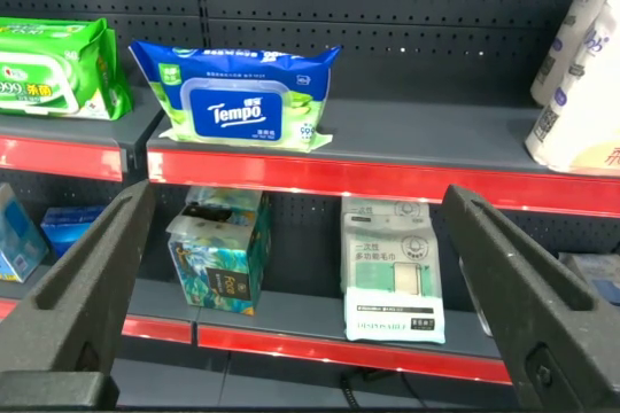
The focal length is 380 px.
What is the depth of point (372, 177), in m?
0.415
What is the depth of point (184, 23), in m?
0.625
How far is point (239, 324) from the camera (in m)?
0.687
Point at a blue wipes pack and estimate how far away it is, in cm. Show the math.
Position in the image: (241, 96)
Opposite edges: (155, 94), (324, 100)
Apparent span = sqrt((324 - 155)^2 + (100 - 94)^2) = 169 px
True span: about 18.0 cm
Depth = focal length * true span / apparent span = 380 * 18.0 / 169 = 40.5 cm
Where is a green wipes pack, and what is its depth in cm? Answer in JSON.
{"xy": [35, 67], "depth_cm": 41.5}
